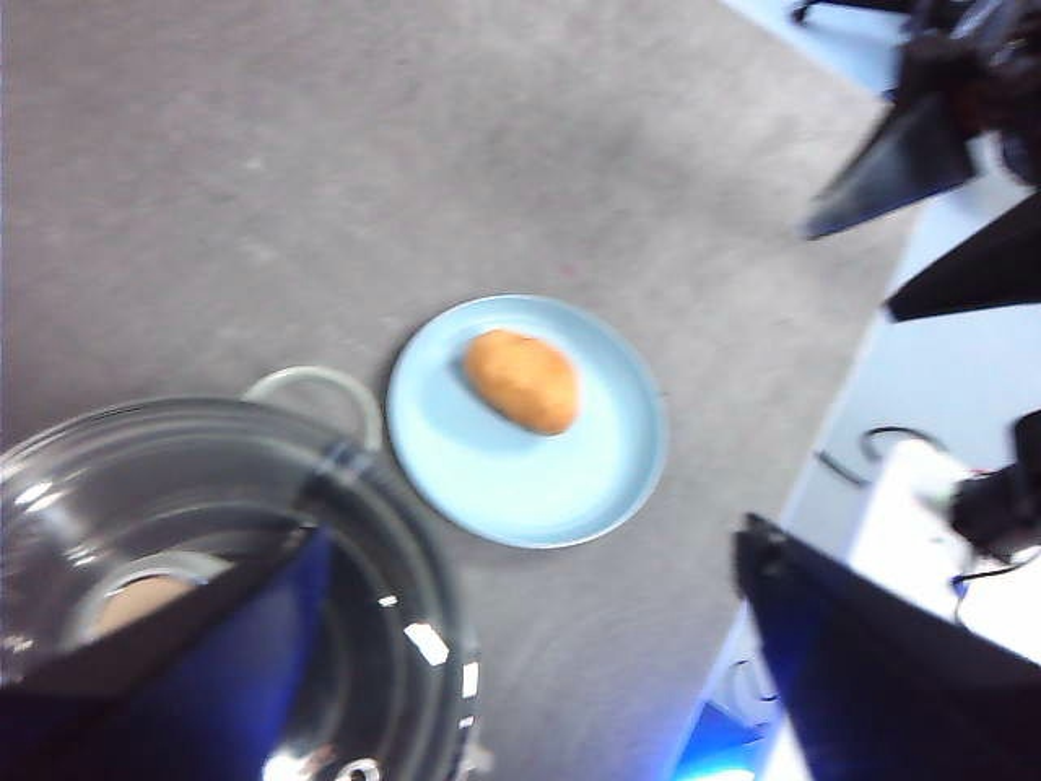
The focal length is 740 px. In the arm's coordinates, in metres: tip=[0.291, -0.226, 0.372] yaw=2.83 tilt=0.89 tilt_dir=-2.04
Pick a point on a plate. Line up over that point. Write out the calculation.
Plate: at (521, 472)
Spot straight below the gripper: (425, 732)
Offset right in the image ≈ 0.055 m
Offset up in the image ≈ 0.167 m
Image right, in the arm's axes = (cos(yaw), sin(yaw)) = (cos(2.83), sin(2.83)) = (-0.952, 0.307)
Image up, in the arm's axes = (-sin(yaw), cos(yaw)) = (-0.307, -0.952)
Move = offset right * image right + offset up * image up = 0.055 * (-0.952, 0.307) + 0.167 * (-0.307, -0.952) = (-0.104, -0.142) m
Target = tip + move = (0.291, -0.226) + (-0.104, -0.142) = (0.187, -0.368) m
Length of the move = sqrt((-0.104)^2 + (-0.142)^2) = 0.176 m
Lined up before moving (within 0.02 m)? 0.176 >= 0.02, so no
